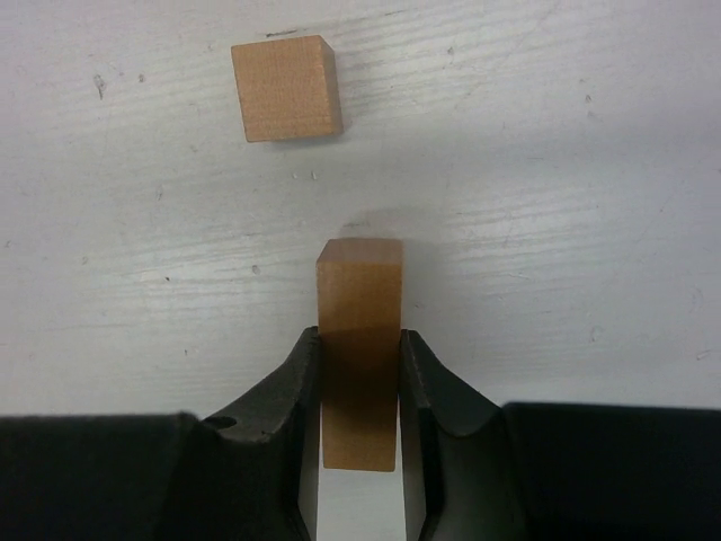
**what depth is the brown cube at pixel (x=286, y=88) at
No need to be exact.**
approximately 115 millimetres

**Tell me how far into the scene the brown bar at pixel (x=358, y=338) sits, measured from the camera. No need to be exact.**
approximately 132 millimetres

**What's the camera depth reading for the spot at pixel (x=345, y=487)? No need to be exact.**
approximately 185 millimetres

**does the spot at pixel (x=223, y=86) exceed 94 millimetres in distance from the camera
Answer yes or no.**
yes

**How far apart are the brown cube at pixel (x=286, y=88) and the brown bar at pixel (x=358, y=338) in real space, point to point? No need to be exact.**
approximately 72 millimetres

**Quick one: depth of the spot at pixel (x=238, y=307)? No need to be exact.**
approximately 163 millimetres

